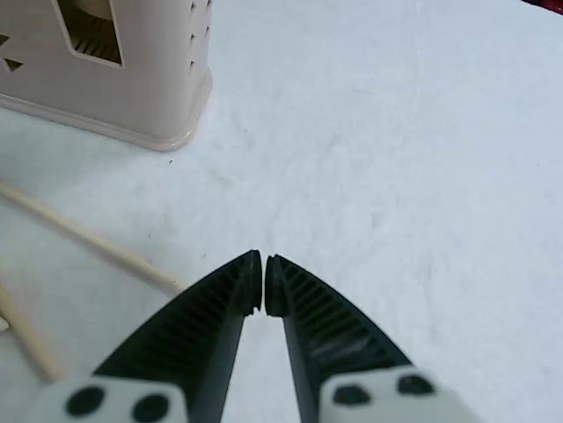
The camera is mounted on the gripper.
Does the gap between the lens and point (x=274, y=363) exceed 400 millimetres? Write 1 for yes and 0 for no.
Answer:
0
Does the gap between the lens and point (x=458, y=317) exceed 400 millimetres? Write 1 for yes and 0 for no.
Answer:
0
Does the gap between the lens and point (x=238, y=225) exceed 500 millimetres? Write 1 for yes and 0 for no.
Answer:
0
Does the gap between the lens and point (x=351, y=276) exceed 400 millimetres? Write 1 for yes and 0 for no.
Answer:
0
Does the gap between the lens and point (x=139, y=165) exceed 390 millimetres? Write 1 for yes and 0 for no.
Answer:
0
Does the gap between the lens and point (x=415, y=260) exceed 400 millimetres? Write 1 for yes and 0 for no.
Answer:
0
